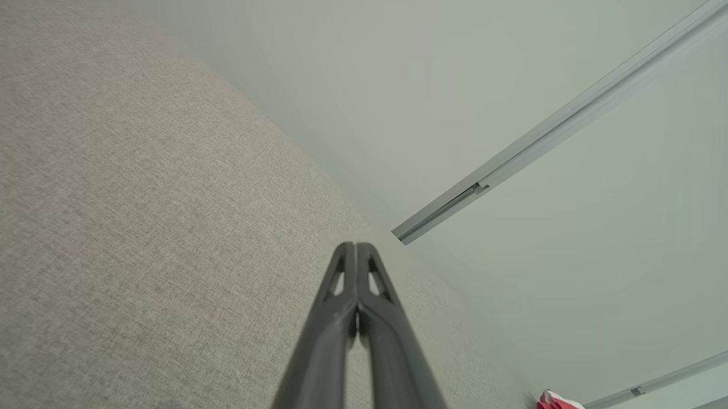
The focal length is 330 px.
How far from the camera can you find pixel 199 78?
1.031 ft

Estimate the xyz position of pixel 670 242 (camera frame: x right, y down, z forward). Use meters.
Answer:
(0.720, 0.090, 0.750)

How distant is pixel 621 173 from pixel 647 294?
1.309 feet

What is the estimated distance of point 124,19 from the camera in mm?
285

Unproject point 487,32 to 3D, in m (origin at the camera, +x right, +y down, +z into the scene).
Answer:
(0.218, -0.305, 0.576)

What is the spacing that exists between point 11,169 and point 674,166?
3.120 ft

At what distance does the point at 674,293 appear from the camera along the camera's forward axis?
32.73 inches

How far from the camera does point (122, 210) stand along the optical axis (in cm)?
17.6

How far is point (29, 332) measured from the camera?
120mm

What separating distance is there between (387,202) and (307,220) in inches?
19.12

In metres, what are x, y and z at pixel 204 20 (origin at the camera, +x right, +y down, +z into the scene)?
(-0.291, -0.336, 0.587)

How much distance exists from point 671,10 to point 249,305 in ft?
2.514

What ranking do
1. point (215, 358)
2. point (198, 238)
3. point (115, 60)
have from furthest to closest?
point (115, 60) → point (198, 238) → point (215, 358)

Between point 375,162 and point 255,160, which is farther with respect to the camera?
point 375,162

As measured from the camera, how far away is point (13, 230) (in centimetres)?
13.4

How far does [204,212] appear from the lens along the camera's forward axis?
0.217 m

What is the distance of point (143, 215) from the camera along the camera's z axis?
183 millimetres

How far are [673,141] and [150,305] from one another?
34.29 inches

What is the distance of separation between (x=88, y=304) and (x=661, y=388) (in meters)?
1.534

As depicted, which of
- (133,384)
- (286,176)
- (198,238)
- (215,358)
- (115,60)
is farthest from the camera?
(286,176)

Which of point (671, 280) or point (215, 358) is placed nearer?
point (215, 358)

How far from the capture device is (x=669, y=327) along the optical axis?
2.957 feet

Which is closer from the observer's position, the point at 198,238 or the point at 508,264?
the point at 198,238
